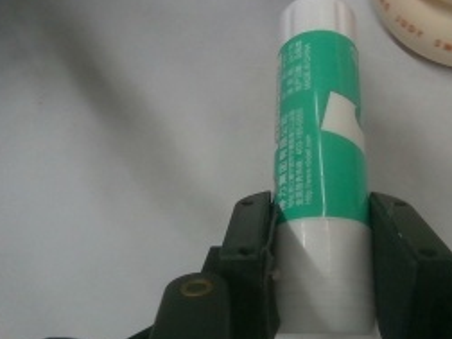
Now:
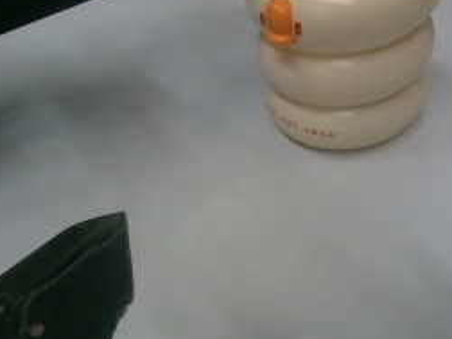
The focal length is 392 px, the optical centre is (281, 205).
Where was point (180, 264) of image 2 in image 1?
hidden
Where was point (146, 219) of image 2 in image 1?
[211, 152]
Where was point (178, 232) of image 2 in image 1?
[255, 174]
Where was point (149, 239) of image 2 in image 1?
[219, 181]
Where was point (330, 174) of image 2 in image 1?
out of view
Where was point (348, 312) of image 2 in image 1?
out of view
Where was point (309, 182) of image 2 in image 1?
[425, 114]
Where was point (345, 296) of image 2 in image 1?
out of view
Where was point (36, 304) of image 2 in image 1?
on the gripper
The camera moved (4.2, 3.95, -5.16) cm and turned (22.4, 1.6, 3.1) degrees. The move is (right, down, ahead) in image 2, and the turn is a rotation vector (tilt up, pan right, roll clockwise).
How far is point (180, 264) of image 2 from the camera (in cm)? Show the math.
Same point in image 1: hidden, so can't triangulate
Depth by eye: about 20.5 cm
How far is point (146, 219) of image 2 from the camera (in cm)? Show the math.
Same point in image 1: (211, 152)
Lens distortion: small
Without the rotation = (211, 152) rotated by (-22.4, -1.6, -3.1) degrees = (199, 312)
Disparity in y = 312 - 219 = 93 px
Pixels from centre = 312 - 205 = 107 px
Depth = (focal length * move down - pixels from centre * move ahead) / disparity = (392 * 3.95 - 107 * (-5.16)) / 93 = (1548.4 - (-552.12)) / 93 = 2100.52 / 93 = 22.6 cm
